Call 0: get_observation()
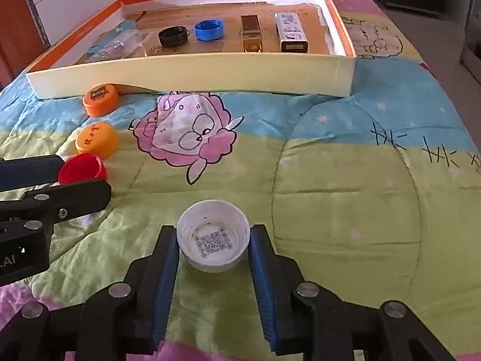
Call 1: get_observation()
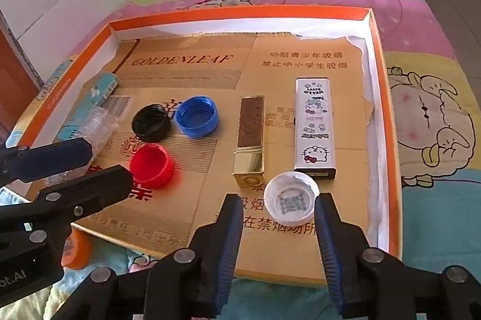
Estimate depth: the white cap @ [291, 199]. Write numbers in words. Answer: sixteen centimetres
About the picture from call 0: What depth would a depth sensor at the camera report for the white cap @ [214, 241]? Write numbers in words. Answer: twelve centimetres
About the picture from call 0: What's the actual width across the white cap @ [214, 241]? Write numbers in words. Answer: three centimetres
